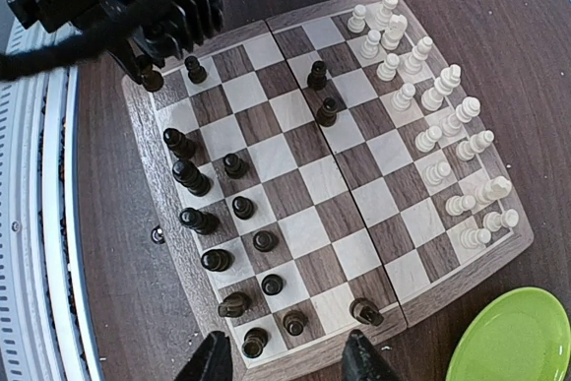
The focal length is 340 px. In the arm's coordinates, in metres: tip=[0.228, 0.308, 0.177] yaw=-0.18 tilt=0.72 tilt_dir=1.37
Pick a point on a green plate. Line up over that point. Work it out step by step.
Green plate: at (510, 356)
Going straight down, the gripper lands at: (282, 302)
Offset right in the image ≈ 0.210 m
Offset up in the image ≈ -0.079 m
Image right, in the arm's axes = (cos(yaw), sin(yaw)) = (cos(-0.18), sin(-0.18)) = (0.984, -0.179)
Image up, in the arm's axes = (-sin(yaw), cos(yaw)) = (0.179, 0.984)
Move = offset right × image right + offset up × image up = 0.210 × (0.984, -0.179) + (-0.079) × (0.179, 0.984) = (0.192, -0.115) m
Target = tip + move = (0.228, 0.308) + (0.192, -0.115) = (0.420, 0.193) m
Length of the move = √(0.192² + (-0.115)²) = 0.224 m
Lined up before the move (within 0.02 m)? 0.224 ≥ 0.02, so no
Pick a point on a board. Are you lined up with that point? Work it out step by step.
Board: at (361, 227)
Going straight down, the gripper lands at: (282, 302)
Offset right in the image ≈ 0.058 m
Offset up in the image ≈ 0.053 m
Image right, in the arm's axes = (cos(yaw), sin(yaw)) = (cos(-0.18), sin(-0.18)) = (0.984, -0.179)
Image up, in the arm's axes = (-sin(yaw), cos(yaw)) = (0.179, 0.984)
Move = offset right × image right + offset up × image up = 0.058 × (0.984, -0.179) + 0.053 × (0.179, 0.984) = (0.067, 0.042) m
Target = tip + move = (0.228, 0.308) + (0.067, 0.042) = (0.295, 0.350) m
Length of the move = √(0.067² + 0.042²) = 0.079 m
Lined up (within 0.02 m)? 0.079 ≥ 0.02, so no
